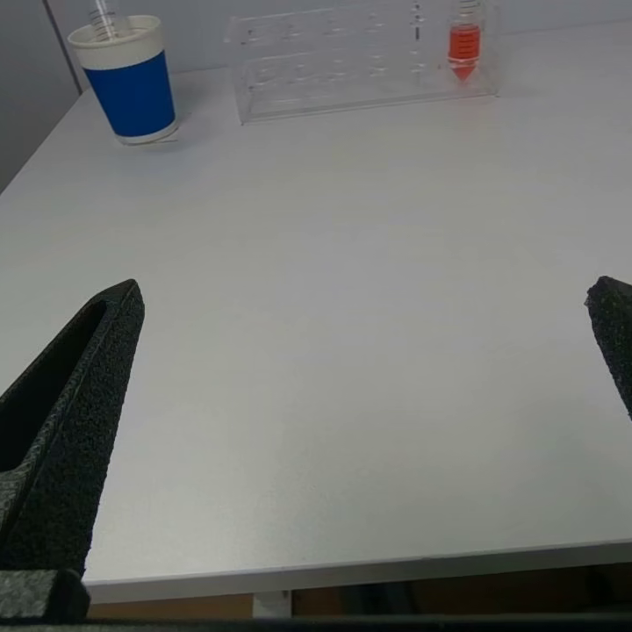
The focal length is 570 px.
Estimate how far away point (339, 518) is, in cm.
22.3
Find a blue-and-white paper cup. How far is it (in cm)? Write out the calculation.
Position in the image: (123, 62)
Edges: (116, 38), (140, 143)
Size in the image = √((140 − 116)² + (143 − 38)²) = 108 px
True size ≈ 9.0 cm
Distance from the camera = focal length × true size ÷ size in the image = 570 × 9.0 ÷ 108 = 47.5 cm
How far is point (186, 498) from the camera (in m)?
0.238
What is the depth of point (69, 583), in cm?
6.4
